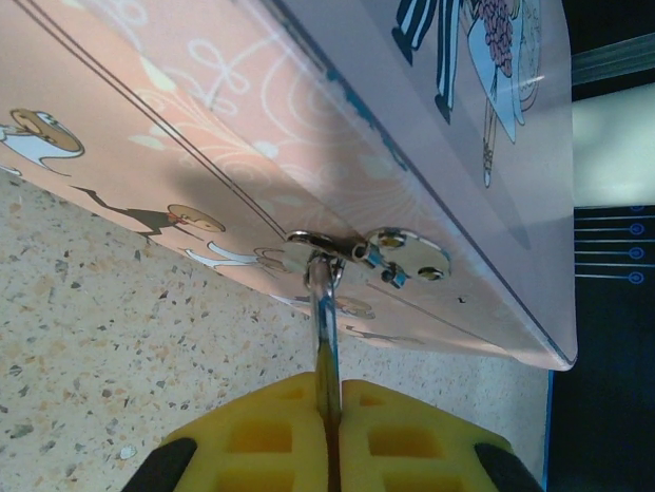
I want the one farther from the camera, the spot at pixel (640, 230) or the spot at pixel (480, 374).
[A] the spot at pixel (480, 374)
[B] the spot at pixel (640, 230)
B
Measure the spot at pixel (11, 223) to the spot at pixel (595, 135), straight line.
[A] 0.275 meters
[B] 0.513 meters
B
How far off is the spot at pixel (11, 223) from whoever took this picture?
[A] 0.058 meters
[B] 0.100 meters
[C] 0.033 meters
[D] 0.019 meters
B
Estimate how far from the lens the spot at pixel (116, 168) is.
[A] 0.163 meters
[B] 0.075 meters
B
